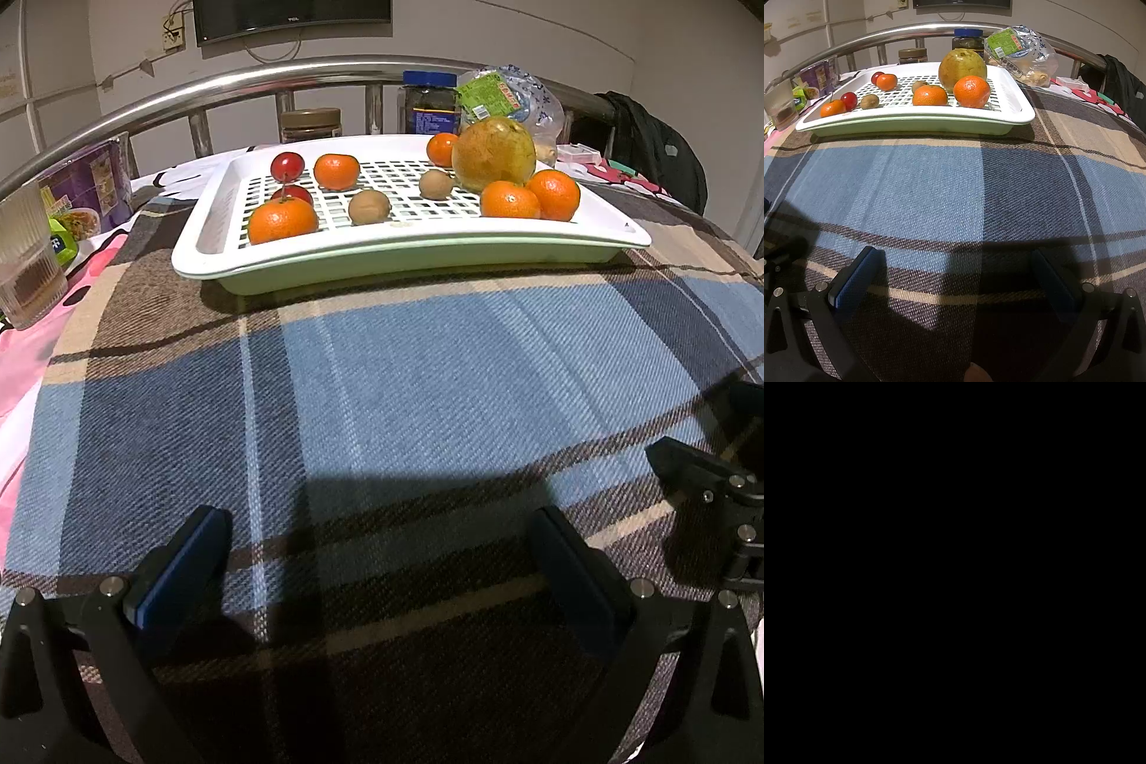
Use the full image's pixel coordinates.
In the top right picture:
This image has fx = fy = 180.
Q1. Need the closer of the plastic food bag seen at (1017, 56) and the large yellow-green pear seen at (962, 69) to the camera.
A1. The large yellow-green pear, I think.

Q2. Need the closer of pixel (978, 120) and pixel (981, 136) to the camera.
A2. Pixel (978, 120), I think.

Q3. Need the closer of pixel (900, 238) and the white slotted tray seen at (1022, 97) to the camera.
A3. Pixel (900, 238), I think.

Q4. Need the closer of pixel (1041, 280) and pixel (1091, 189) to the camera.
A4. Pixel (1041, 280), I think.

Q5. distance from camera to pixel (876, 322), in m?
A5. Roughly 0.080 metres from the viewpoint.

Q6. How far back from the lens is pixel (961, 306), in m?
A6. I'd say 0.090 metres.

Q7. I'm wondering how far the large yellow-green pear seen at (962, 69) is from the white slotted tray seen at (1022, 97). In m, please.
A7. Just about 0.086 metres.

